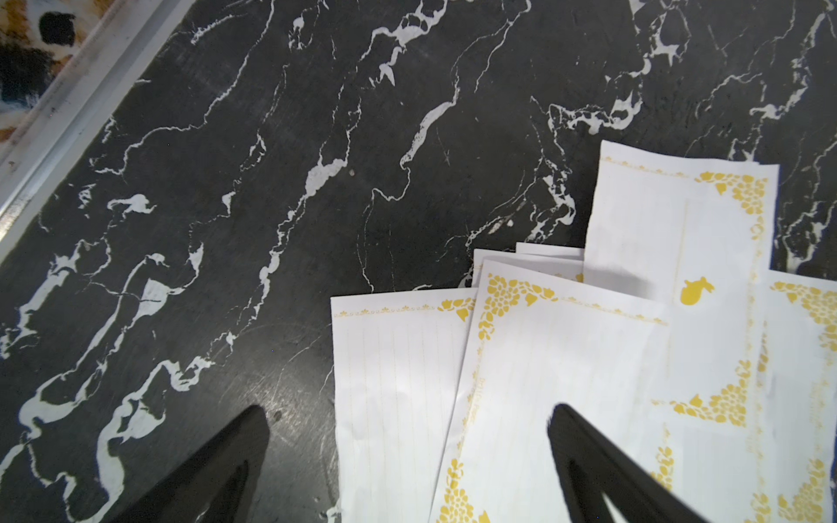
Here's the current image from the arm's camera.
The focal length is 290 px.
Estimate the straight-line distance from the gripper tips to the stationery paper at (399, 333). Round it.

7 centimeters

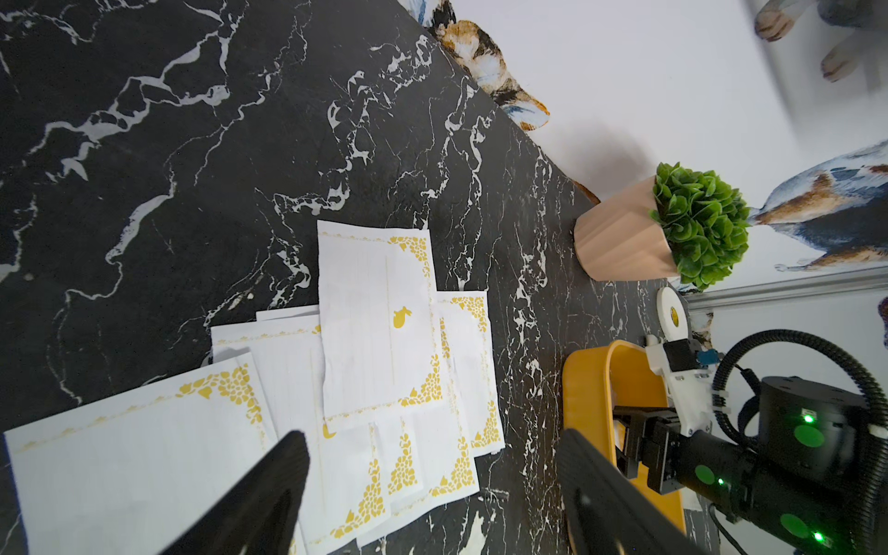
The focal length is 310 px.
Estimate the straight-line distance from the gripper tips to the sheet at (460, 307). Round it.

22 centimeters

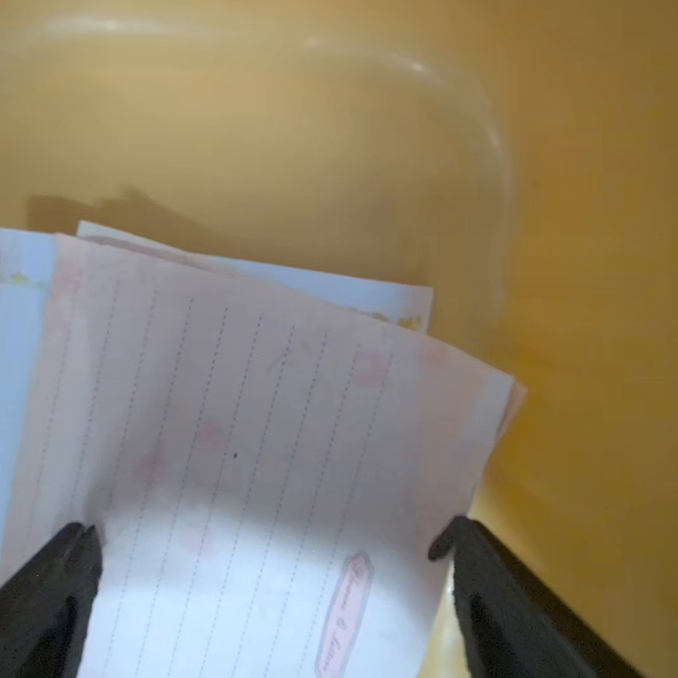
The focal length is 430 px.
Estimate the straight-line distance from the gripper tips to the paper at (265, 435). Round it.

2 centimeters

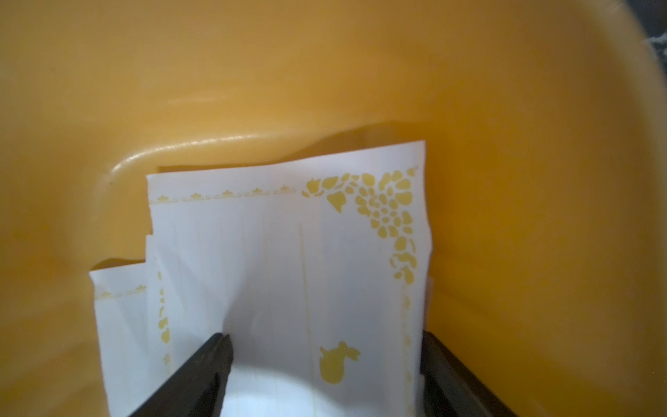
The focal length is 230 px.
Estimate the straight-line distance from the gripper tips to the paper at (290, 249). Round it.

4 centimeters

